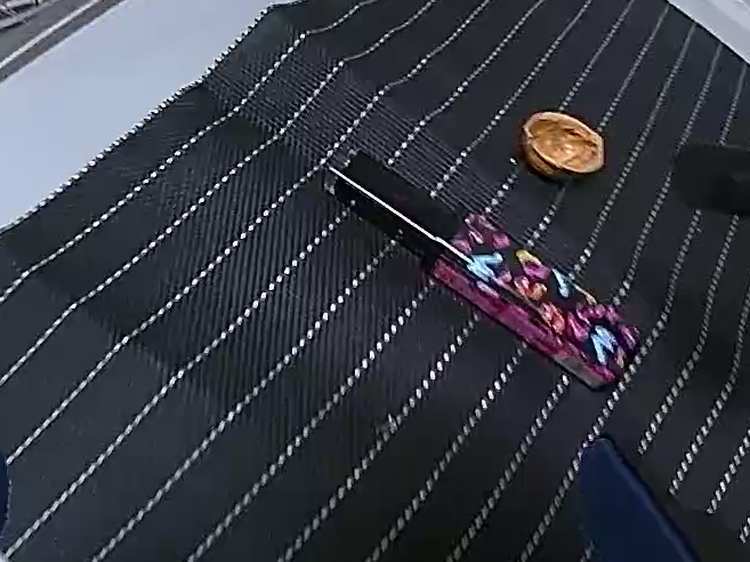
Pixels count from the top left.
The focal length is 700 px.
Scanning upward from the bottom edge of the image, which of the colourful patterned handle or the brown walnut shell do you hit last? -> the brown walnut shell
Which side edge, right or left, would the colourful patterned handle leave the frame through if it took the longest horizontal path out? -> left
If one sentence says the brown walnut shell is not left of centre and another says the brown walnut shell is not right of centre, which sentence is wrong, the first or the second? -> the second
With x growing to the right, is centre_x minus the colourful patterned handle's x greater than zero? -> no
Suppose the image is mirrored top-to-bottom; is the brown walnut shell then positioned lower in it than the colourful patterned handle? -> yes
